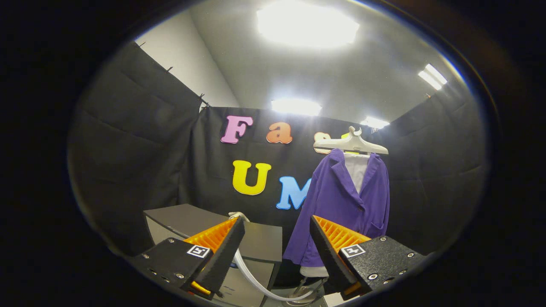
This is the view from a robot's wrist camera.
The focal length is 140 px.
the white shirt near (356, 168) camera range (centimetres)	51.3
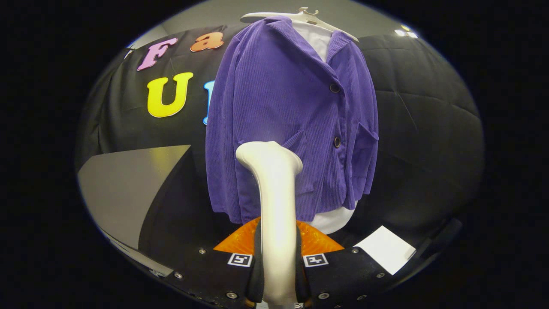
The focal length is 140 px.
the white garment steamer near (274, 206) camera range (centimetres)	11.7
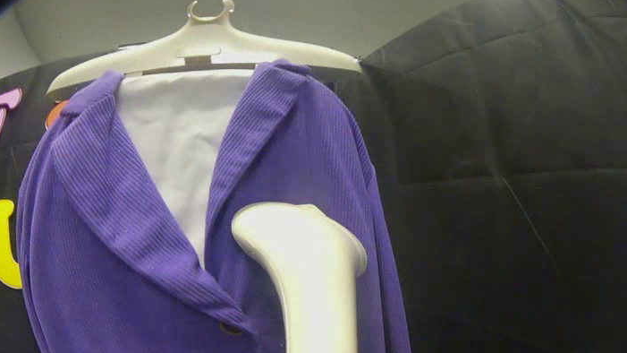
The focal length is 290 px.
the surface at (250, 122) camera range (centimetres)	25.4
